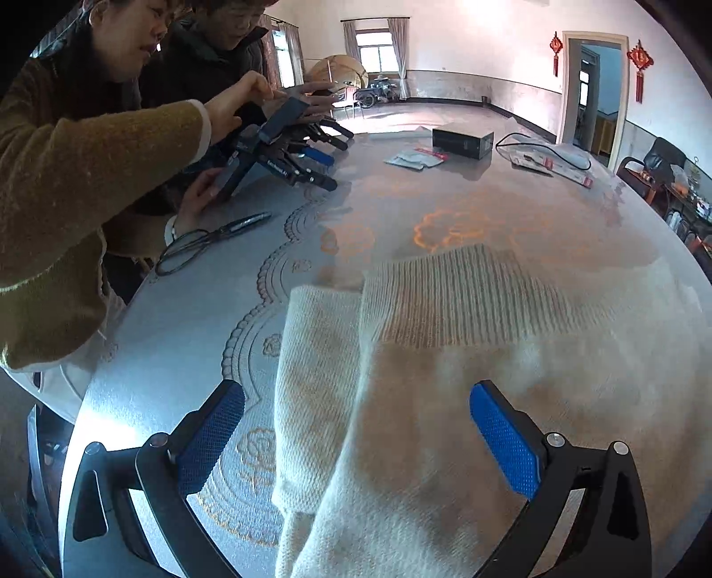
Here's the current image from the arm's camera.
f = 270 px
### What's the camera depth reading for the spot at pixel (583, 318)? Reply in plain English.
That's 15.9 centimeters.

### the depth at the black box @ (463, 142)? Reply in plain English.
Its depth is about 41.7 centimeters.

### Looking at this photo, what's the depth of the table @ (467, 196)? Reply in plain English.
It's 30.7 centimeters away.

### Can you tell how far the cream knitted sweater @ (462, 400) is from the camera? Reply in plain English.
Approximately 13.8 centimeters.

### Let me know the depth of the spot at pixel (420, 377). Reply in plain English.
The spot at pixel (420, 377) sits about 14.8 centimeters away.

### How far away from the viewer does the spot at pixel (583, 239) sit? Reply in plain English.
Estimated at 23.0 centimeters.

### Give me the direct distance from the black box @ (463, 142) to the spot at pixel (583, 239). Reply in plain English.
Looks like 29.6 centimeters.

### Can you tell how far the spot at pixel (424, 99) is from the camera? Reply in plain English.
506.6 centimeters or so.

